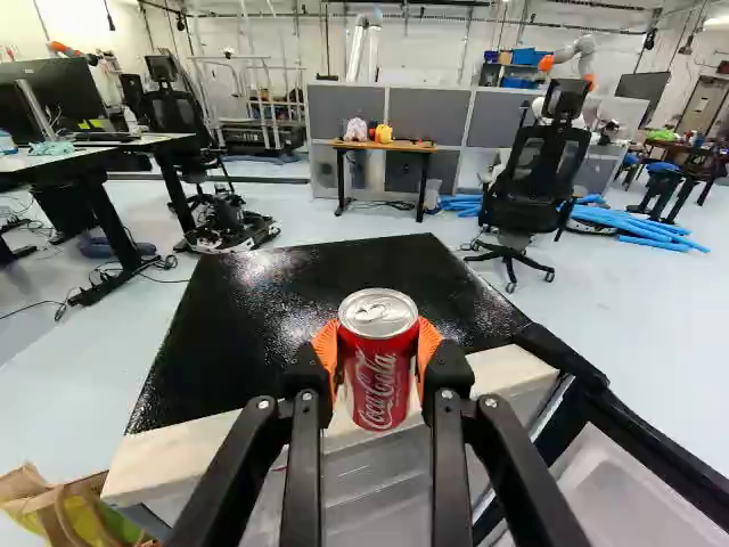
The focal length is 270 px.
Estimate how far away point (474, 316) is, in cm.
38.0
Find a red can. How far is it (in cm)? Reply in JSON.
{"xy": [378, 318], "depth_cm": 18.1}
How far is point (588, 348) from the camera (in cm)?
143.4
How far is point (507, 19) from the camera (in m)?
5.883
